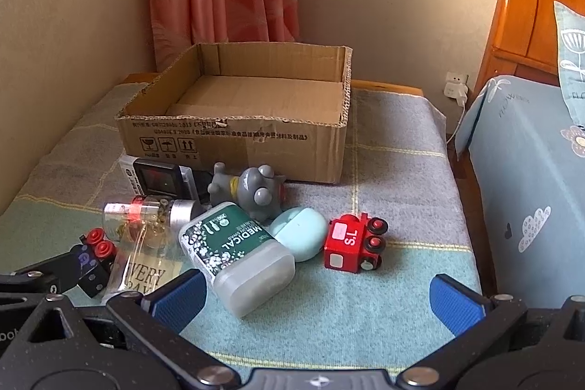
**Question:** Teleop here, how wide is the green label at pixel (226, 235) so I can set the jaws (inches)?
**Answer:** The green label at pixel (226, 235): about 2.3 inches.

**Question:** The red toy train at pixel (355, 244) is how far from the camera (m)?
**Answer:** Close to 0.287 metres.

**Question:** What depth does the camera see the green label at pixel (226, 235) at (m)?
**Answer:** 0.269 metres.

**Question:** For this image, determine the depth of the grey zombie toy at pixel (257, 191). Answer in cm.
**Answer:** Looks like 31.8 centimetres.

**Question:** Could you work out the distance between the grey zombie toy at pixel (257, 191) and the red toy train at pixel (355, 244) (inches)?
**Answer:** About 4.1 inches apart.

